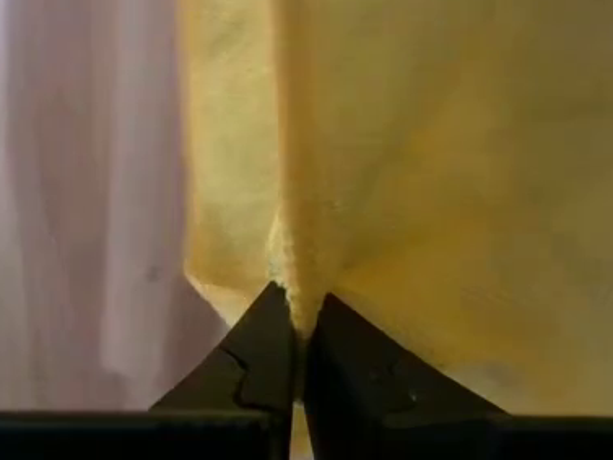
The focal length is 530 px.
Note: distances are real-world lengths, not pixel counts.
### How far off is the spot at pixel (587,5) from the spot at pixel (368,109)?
Around 47 millimetres, point to point.

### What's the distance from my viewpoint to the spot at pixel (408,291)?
131 millimetres, roughly.

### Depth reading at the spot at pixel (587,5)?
That's 109 millimetres.

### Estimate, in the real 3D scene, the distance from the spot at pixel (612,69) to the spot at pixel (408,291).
Around 63 millimetres.

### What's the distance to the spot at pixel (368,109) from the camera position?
125 millimetres.

